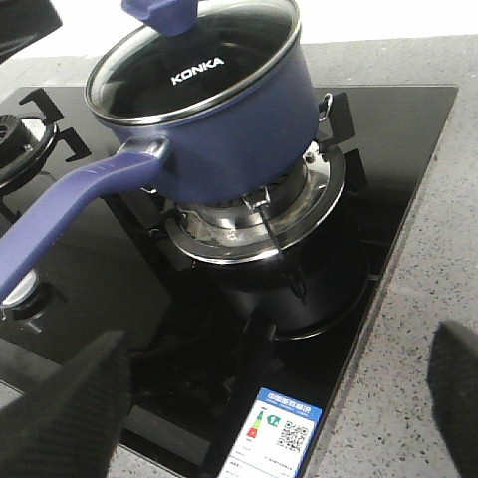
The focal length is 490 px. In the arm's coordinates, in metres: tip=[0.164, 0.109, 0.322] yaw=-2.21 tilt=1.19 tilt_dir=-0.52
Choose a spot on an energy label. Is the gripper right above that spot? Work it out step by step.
Energy label: at (279, 429)
Going straight down, the gripper lands: below the image
Error right in the image ≈ -0.062 m
Error up in the image ≈ 0.072 m
Image right, in the arm's axes = (cos(yaw), sin(yaw)) = (cos(-2.21), sin(-2.21)) = (-0.597, -0.803)
Image up, in the arm's axes = (-sin(yaw), cos(yaw)) = (0.803, -0.597)
Move = error right × image right + error up × image up = -0.062 × (-0.597, -0.803) + 0.072 × (0.803, -0.597) = (0.095, 0.007) m
New position = tip + move = (0.164, 0.109) + (0.095, 0.007) = (0.259, 0.116) m
Length of the move = √(0.095² + 0.007²) = 0.095 m
Lined up (within 0.02 m)? 0.095 ≥ 0.02, so no
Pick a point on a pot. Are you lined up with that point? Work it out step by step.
Pot: at (234, 134)
Going straight down, the gripper lands: below the image
Error right in the image ≈ -0.048 m
Error up in the image ≈ 0.216 m
Image right, in the arm's axes = (cos(yaw), sin(yaw)) = (cos(-2.21), sin(-2.21)) = (-0.597, -0.803)
Image up, in the arm's axes = (-sin(yaw), cos(yaw)) = (0.803, -0.597)
Move = error right × image right + error up × image up = -0.048 × (-0.597, -0.803) + 0.216 × (0.803, -0.597) = (0.202, -0.090) m
New position = tip + move = (0.164, 0.109) + (0.202, -0.090) = (0.366, 0.019) m
Length of the move = √(0.202² + (-0.090)²) = 0.221 m
Lined up (within 0.02 m)? 0.221 ≥ 0.02, so no
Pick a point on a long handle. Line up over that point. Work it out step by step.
Long handle: at (50, 224)
Going straight down, the gripper lands: below the image
Error right in the image ≈ -0.129 m
Error up in the image ≈ 0.120 m
Image right, in the arm's axes = (cos(yaw), sin(yaw)) = (cos(-2.21), sin(-2.21)) = (-0.597, -0.803)
Image up, in the arm's axes = (-sin(yaw), cos(yaw)) = (0.803, -0.597)
Move = error right × image right + error up × image up = -0.129 × (-0.597, -0.803) + 0.120 × (0.803, -0.597) = (0.173, 0.032) m
New position = tip + move = (0.164, 0.109) + (0.173, 0.032) = (0.337, 0.141) m
Length of the move = √(0.173² + 0.032²) = 0.176 m
Already lined up (within 0.02 m)? 0.176 ≥ 0.02, so no
